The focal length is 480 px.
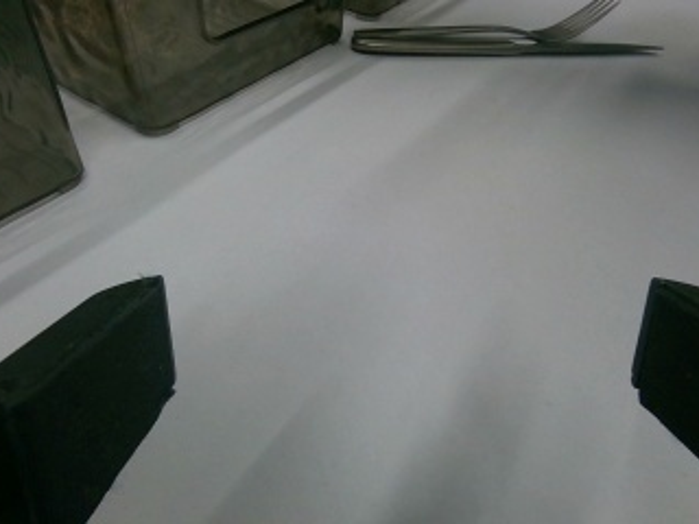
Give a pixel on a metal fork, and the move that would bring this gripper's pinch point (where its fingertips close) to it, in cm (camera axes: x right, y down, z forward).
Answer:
(558, 33), offset (13.7, -17.1, 22.0)

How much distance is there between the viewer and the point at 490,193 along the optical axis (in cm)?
21.2

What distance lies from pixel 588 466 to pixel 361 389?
6.9 cm

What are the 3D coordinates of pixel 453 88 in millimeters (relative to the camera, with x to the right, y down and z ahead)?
(60, -101, 272)

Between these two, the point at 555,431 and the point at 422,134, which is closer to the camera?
the point at 555,431

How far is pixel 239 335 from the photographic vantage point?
0.150 metres

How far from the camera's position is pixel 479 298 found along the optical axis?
171 mm

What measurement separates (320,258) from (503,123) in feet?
0.465

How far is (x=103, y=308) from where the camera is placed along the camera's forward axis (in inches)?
2.85

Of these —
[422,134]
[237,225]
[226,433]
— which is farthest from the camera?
[422,134]

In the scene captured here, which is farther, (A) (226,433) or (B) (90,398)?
(A) (226,433)

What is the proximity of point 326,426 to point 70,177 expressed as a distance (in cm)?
13.6

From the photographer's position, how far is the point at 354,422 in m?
0.135

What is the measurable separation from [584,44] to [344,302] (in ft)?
0.956

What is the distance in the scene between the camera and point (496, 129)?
0.247 meters

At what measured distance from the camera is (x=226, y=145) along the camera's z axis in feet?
0.699

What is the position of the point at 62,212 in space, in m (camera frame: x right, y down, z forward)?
(-0.106, -0.018, 0.176)

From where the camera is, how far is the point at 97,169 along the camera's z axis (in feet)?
0.635
